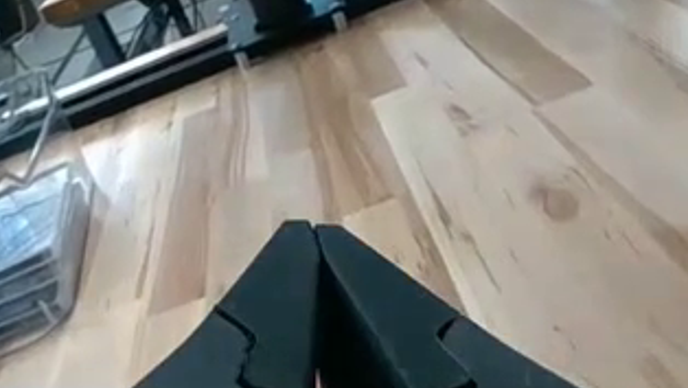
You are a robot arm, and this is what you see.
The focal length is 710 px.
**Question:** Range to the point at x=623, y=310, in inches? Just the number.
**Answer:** 12.5

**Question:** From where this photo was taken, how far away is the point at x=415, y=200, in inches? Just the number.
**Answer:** 17.1

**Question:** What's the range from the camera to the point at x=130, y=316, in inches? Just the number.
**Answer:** 17.0

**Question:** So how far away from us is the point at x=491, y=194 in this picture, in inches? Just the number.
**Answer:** 16.3

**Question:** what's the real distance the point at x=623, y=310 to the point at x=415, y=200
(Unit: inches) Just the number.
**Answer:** 5.7

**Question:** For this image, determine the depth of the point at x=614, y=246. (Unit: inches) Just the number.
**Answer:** 13.8

